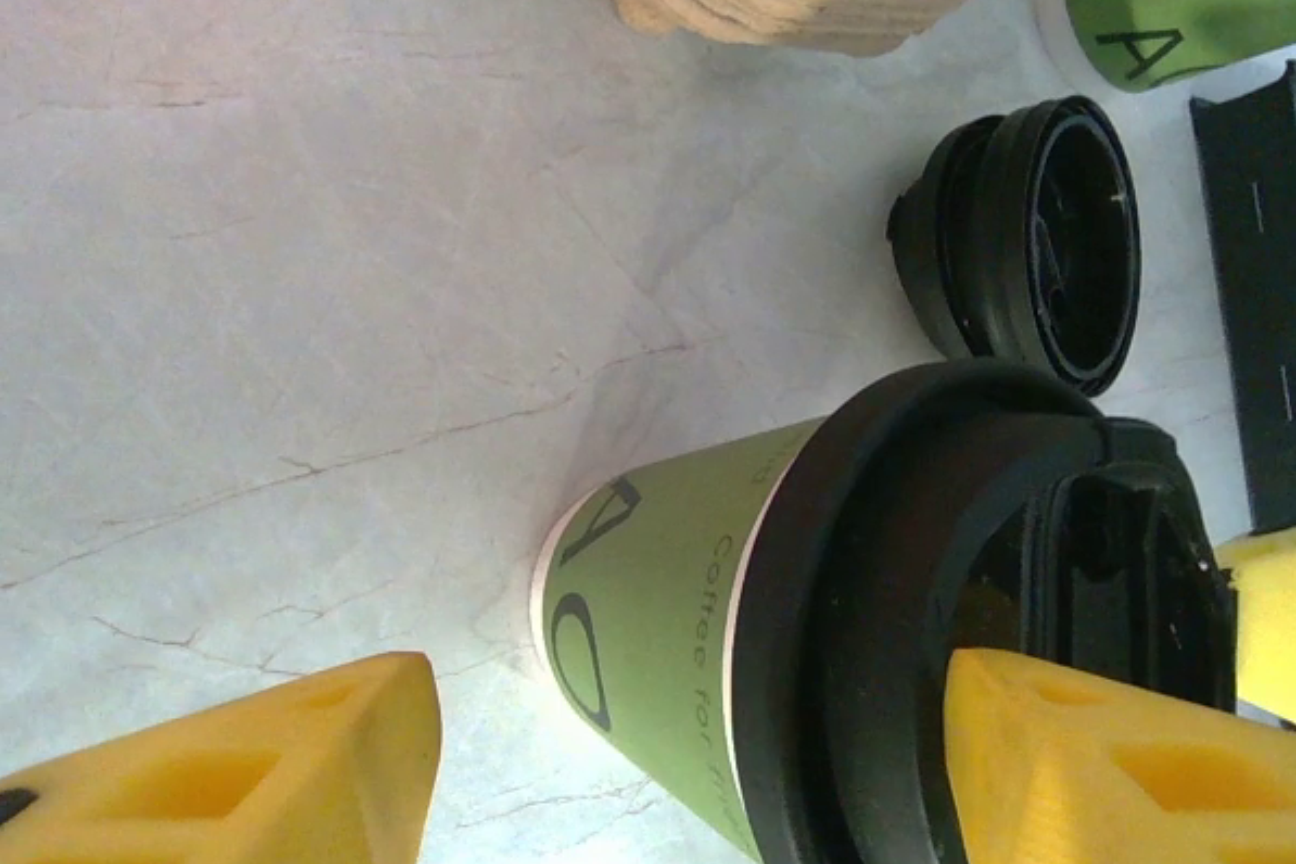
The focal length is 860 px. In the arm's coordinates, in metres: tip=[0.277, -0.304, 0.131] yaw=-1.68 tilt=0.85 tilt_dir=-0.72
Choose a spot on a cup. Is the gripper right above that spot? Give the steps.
Cup: at (758, 604)
Going straight down, the gripper lands at: (405, 626)
Gap right in the image ≈ 0.013 m
Gap up in the image ≈ 0.009 m
Image right, in the arm's axes = (cos(yaw), sin(yaw)) = (cos(-1.68), sin(-1.68)) = (-0.109, -0.994)
Image up, in the arm's axes = (-sin(yaw), cos(yaw)) = (0.994, -0.109)
Move = gap right × image right + gap up × image up = 0.013 × (-0.109, -0.994) + 0.009 × (0.994, -0.109) = (0.008, -0.014) m
Goal = tip + move = (0.277, -0.304) + (0.008, -0.014) = (0.285, -0.318) m
Length of the move = √(0.008² + (-0.014)²) = 0.016 m
Lined up (within 0.02 m)? 0.016 < 0.02, so yes
